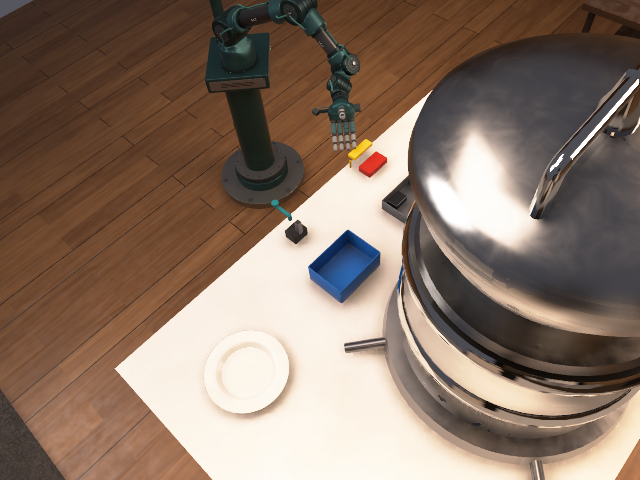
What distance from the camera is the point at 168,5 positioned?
4.19 m

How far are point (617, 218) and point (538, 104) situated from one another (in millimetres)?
243

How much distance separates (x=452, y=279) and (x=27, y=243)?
2.67 metres

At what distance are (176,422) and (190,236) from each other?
5.085 ft

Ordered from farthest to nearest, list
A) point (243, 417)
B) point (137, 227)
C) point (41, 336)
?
point (137, 227), point (41, 336), point (243, 417)

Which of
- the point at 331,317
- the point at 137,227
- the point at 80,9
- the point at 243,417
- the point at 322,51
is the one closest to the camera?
the point at 243,417

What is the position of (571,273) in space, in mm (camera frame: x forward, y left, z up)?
(752, -352, -47)

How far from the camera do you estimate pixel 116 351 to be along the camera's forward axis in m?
2.58

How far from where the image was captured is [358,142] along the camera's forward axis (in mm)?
3222

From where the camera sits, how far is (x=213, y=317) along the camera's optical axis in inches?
65.99

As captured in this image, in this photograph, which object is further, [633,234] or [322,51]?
[322,51]

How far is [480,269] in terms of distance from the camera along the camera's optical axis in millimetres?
818

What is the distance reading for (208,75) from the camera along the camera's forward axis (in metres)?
2.42

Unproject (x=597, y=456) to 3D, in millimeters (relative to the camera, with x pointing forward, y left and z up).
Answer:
(1371, -710, -554)

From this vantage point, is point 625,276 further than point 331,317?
No

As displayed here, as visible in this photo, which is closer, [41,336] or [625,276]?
[625,276]

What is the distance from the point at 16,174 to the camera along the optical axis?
3.29 meters

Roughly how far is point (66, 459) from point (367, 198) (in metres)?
1.72

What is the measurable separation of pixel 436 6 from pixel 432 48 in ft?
1.59

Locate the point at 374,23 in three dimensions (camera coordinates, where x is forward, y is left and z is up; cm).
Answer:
(386.2, -39.2, 155.9)

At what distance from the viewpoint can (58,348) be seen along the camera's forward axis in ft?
8.56

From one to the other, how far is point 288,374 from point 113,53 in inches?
128.24

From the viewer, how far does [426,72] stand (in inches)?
138.81
